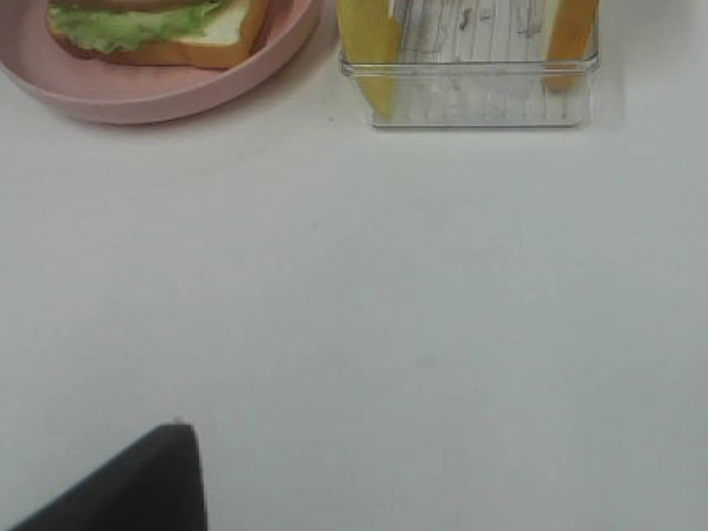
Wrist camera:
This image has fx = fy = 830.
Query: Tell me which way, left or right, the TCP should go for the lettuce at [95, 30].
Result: Left
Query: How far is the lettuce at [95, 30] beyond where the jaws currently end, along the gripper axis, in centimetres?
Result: Approx. 40 centimetres
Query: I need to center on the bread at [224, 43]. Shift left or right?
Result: Left
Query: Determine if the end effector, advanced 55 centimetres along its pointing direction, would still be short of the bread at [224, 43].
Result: No
